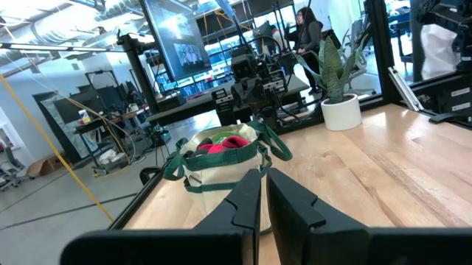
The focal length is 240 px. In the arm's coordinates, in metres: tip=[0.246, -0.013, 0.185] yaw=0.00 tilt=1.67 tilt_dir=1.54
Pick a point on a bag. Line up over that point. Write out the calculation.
Bag: pixel (214, 171)
Spot straight below the gripper: below the image
Error right in the image ≈ -0.065 m
Error up in the image ≈ 0.196 m
Image right, in the arm's axes = (cos(yaw), sin(yaw)) = (cos(0.00), sin(0.00)) = (1.000, 0.000)
Image up, in the arm's axes = (-sin(yaw), cos(yaw)) = (0.000, 1.000)
Move = error right * image right + error up * image up = -0.065 * (1.000, 0.000) + 0.196 * (0.000, 1.000) = (-0.065, 0.196) m
New position = tip + move = (0.246, -0.013) + (-0.065, 0.196) = (0.181, 0.183) m
Length of the move = sqrt((-0.065)^2 + 0.196^2) = 0.206 m
Lined up already (within 0.02 m)? 0.206 >= 0.02, so no
